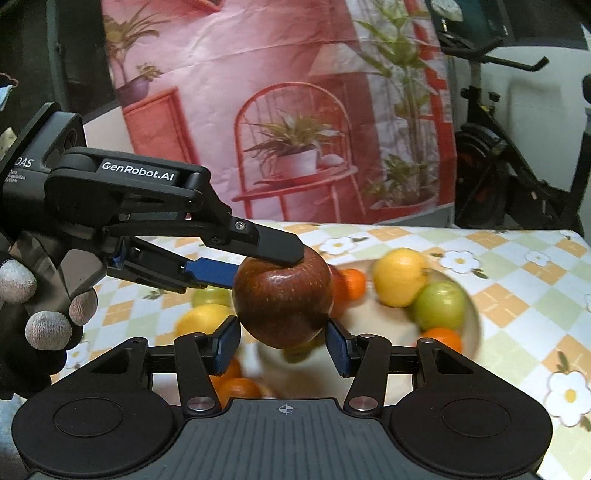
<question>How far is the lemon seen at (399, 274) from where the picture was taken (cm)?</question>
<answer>22.1 centimeters</answer>
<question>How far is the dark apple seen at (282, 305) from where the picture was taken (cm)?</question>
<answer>12.4 centimeters</answer>
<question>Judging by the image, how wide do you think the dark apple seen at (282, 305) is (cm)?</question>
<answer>5.0 centimeters</answer>
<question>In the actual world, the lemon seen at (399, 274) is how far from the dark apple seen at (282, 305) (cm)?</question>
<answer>13.9 centimeters</answer>
